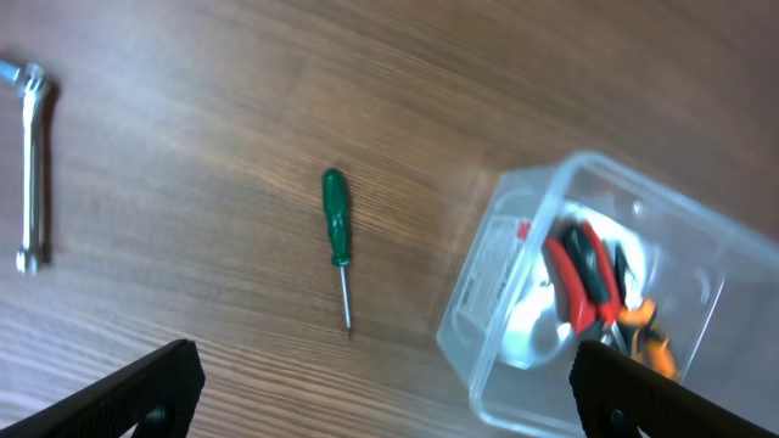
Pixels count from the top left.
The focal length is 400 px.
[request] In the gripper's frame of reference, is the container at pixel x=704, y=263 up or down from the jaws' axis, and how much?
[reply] 146 mm down
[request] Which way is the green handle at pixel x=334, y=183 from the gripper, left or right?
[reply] left
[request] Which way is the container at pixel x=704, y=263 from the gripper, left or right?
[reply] right
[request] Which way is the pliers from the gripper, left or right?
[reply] right
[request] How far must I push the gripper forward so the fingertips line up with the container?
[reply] 273 mm
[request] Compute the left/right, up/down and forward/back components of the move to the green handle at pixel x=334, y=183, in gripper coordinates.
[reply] 41 mm left / 31 mm down / 202 mm forward
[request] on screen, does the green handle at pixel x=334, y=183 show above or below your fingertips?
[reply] above
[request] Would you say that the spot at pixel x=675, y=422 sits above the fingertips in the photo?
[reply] no
